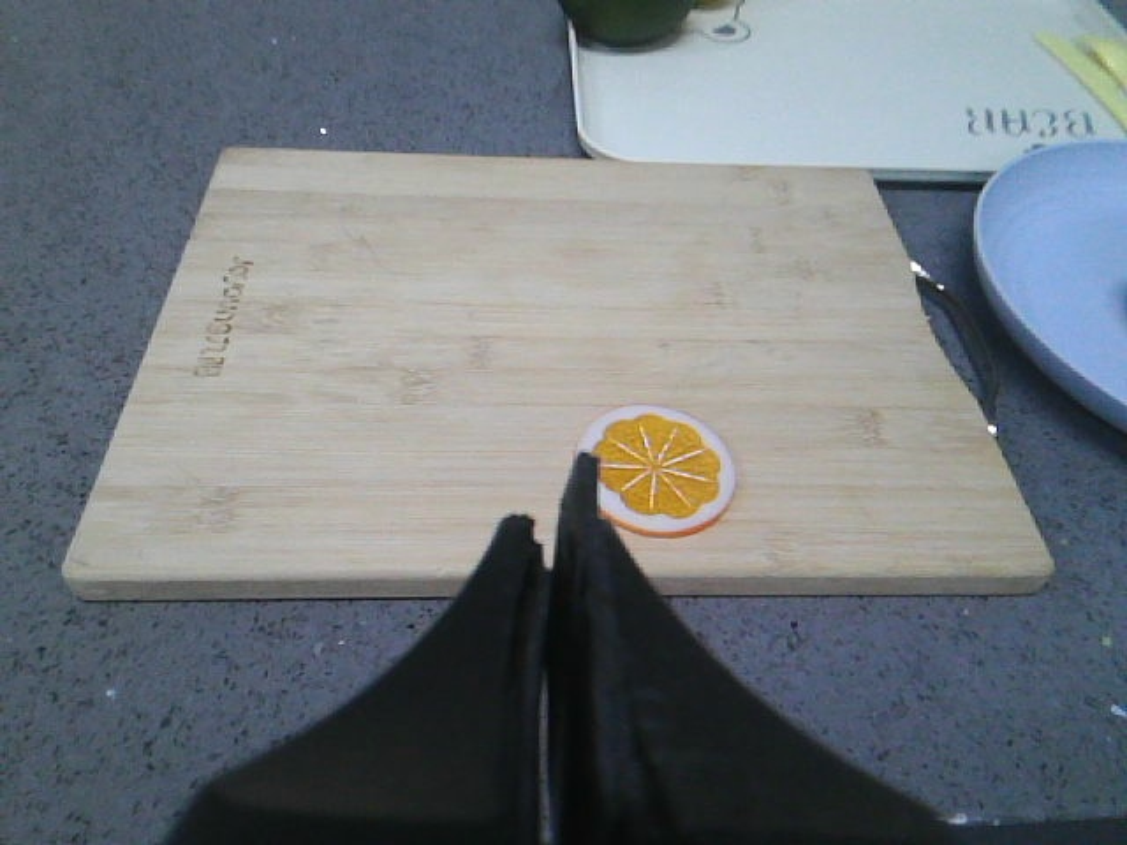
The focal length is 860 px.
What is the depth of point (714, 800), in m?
0.059
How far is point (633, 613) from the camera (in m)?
0.091
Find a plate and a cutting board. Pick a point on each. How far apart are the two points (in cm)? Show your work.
Plate: pixel (1050, 212), depth: about 45.4 cm
Cutting board: pixel (393, 338), depth: about 35.2 cm
Offset across the image: about 33.1 cm
Depth offset = 45.4 - 35.2 = 10.2 cm
Distance = sqrt(offset across the image^2 + depth offset^2) = sqrt(33.1^2 + 10.2^2) = 34.6 cm
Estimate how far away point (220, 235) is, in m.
0.388
